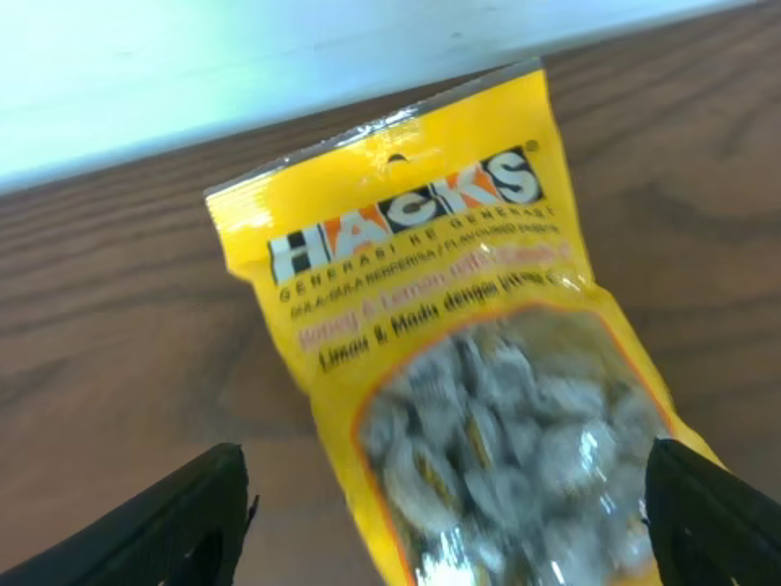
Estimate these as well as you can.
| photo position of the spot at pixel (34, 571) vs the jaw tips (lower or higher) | lower |
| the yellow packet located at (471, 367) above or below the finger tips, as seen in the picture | above |
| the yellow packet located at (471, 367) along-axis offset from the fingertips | 5 centimetres |
